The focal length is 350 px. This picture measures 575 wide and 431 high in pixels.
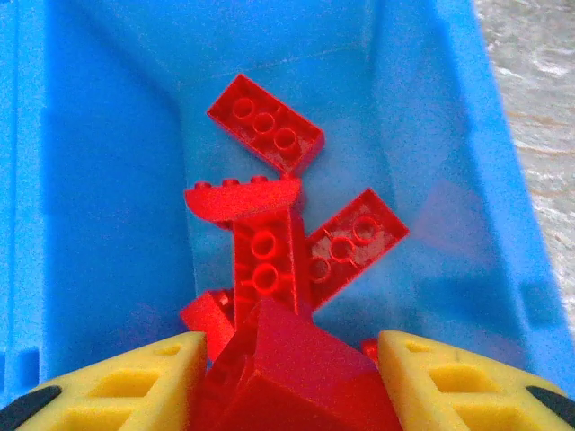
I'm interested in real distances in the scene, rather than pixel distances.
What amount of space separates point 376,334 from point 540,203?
11.7cm

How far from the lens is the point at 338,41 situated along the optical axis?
213 millimetres

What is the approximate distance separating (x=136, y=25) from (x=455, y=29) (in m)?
0.154

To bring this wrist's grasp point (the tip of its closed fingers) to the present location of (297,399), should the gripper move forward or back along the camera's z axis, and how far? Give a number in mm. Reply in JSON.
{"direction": "back", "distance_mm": 30}

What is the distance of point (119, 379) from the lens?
2.81 inches

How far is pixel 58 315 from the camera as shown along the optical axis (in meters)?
0.110

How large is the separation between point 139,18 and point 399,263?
0.188 m

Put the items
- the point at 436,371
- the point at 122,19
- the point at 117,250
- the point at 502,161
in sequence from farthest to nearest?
1. the point at 122,19
2. the point at 117,250
3. the point at 502,161
4. the point at 436,371

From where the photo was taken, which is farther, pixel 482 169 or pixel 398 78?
pixel 398 78

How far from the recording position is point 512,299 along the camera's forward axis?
0.088 m

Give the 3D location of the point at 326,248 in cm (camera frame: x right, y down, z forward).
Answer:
(2.0, 1.7, 18.3)

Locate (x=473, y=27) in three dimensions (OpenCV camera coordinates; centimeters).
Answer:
(5.4, -5.6, 10.2)

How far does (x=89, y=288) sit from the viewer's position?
4.91 inches

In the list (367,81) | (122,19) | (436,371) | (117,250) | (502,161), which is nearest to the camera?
(436,371)

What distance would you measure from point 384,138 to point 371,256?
0.235 ft

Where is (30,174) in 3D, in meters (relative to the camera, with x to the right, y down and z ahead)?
(-0.085, -0.014, 0.113)

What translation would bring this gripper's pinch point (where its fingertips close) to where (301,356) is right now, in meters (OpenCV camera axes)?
(0.002, -0.004, -0.015)

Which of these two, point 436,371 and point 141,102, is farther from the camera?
point 141,102

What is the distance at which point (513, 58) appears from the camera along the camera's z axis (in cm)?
21.1

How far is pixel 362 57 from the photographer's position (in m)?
0.218

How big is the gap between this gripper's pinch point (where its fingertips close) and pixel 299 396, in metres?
0.030

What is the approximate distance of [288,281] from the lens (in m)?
0.161

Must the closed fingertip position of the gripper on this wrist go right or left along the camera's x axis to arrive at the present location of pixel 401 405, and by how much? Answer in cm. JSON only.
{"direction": "right", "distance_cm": 2.4}

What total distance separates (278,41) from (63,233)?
0.157m

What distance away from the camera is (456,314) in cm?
13.1

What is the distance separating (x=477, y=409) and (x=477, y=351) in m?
0.068

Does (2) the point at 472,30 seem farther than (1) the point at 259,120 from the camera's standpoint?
No
